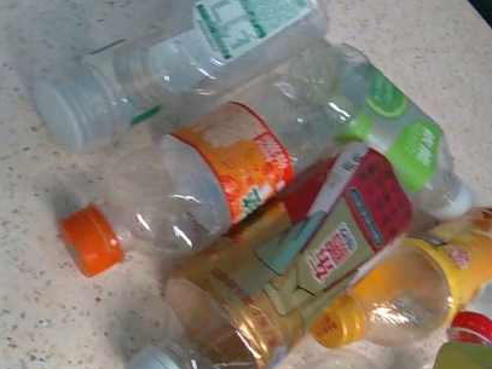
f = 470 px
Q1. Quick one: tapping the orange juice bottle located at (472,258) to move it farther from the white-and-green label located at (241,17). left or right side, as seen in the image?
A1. Left

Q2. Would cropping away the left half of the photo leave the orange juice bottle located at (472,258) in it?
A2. Yes

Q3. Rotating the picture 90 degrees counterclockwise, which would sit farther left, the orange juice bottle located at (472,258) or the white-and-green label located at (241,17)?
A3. The white-and-green label

